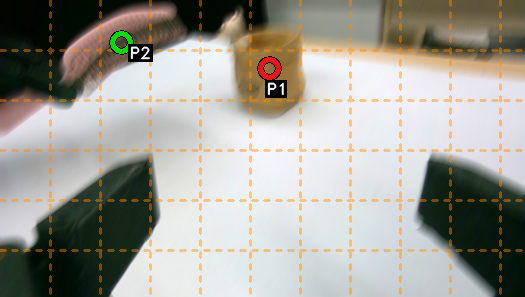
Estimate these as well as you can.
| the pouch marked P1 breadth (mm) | 74 |
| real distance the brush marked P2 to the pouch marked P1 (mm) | 145 |
